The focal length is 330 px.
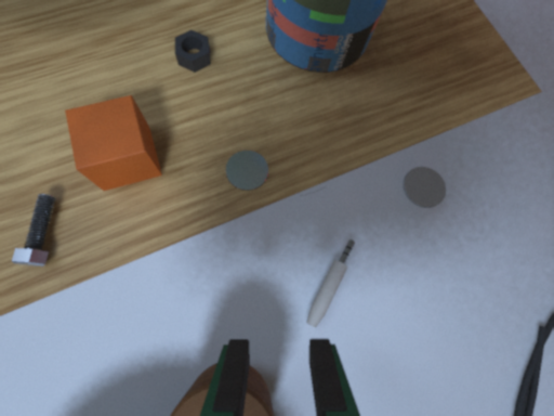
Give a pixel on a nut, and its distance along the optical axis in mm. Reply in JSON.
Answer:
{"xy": [193, 43], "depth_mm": 198}

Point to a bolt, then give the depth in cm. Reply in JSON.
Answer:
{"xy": [36, 234], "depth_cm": 15.6}

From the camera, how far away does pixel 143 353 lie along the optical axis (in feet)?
0.501

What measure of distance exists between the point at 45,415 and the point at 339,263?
0.147 metres

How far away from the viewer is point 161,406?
0.147 m

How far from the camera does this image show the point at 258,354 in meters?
0.156

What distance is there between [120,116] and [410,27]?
0.629ft

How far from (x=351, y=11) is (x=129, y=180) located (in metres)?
0.138

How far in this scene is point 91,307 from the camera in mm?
157

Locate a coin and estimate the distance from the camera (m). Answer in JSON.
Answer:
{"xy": [247, 170], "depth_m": 0.180}

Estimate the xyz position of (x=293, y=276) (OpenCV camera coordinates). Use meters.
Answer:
(0.009, 0.035, 0.168)

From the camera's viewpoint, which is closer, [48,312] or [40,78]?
[48,312]

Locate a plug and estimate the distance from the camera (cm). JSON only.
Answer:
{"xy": [329, 287], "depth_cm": 16.0}

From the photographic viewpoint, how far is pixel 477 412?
157 millimetres

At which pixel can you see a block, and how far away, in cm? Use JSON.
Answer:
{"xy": [113, 143], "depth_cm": 14.9}

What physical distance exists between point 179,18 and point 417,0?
0.161 m

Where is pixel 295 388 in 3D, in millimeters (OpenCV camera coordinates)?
(9, 84, 153)

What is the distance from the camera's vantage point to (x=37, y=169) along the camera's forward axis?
0.569 ft

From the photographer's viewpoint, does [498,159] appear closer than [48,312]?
No

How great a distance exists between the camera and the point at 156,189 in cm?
17.5

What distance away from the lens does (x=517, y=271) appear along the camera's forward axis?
0.178 metres
